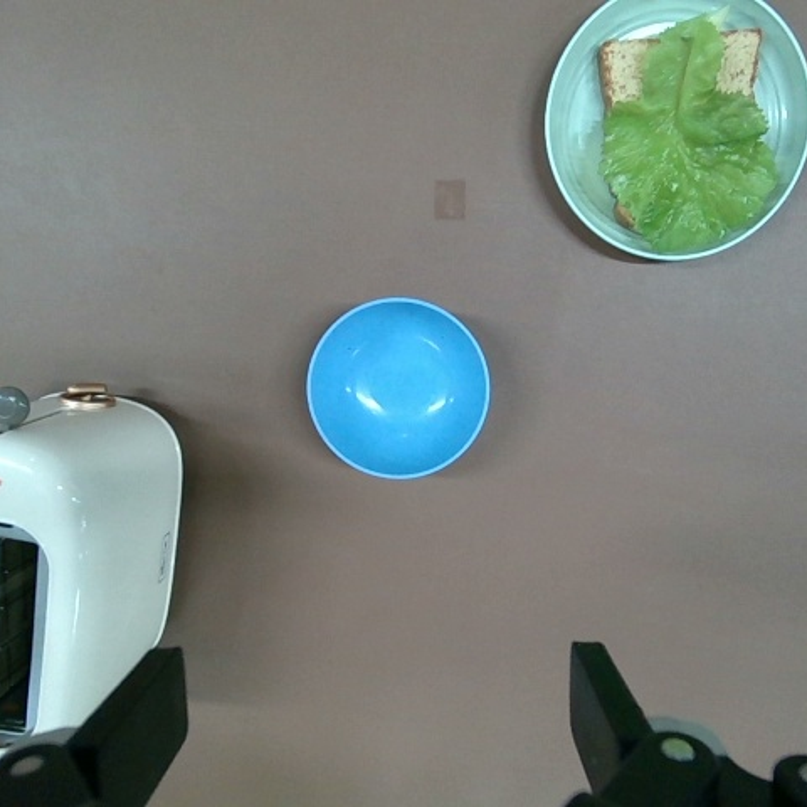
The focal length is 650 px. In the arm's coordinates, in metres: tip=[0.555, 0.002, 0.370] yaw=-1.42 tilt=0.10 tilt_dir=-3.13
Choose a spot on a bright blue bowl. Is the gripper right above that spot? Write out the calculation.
Bright blue bowl: at (400, 385)
Where the gripper would land: (415, 405)
Offset right in the image ≈ -0.011 m
Offset up in the image ≈ 0.016 m
Image right, in the arm's axes = (cos(yaw), sin(yaw)) = (cos(-1.42), sin(-1.42)) = (0.150, -0.989)
Image up, in the arm's axes = (-sin(yaw), cos(yaw)) = (0.989, 0.150)
Move = offset right × image right + offset up × image up = -0.011 × (0.150, -0.989) + 0.016 × (0.989, 0.150) = (0.014, 0.013) m
Goal = tip + move = (0.555, 0.002) + (0.014, 0.013) = (0.569, 0.015) m
Distance to move = √(0.014² + 0.013²) = 0.019 m
Lined up (within 0.02 m)? 0.019 < 0.02, so yes
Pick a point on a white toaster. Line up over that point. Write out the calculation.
White toaster: at (64, 500)
Where the gripper would land: (415, 405)
Offset right in the image ≈ -0.208 m
Offset up in the image ≈ -0.028 m
Image right, in the arm's axes = (cos(yaw), sin(yaw)) = (cos(-1.42), sin(-1.42)) = (0.150, -0.989)
Image up, in the arm's axes = (-sin(yaw), cos(yaw)) = (0.989, 0.150)
Move = offset right × image right + offset up × image up = -0.208 × (0.150, -0.989) + (-0.028) × (0.989, 0.150) = (-0.059, 0.202) m
Goal = tip + move = (0.555, 0.002) + (-0.059, 0.202) = (0.496, 0.204) m
Distance to move = √((-0.059)² + 0.202²) = 0.210 m
Lined up already (within 0.02 m)? 0.210 ≥ 0.02, so no
